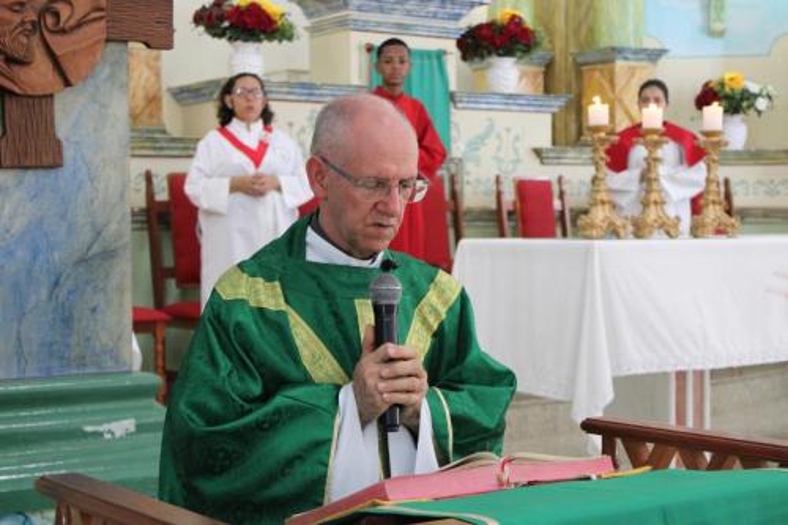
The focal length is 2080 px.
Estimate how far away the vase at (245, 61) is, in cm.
1172.0
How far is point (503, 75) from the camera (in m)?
13.726
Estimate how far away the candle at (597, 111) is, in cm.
799.6
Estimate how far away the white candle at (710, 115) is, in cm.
814.5
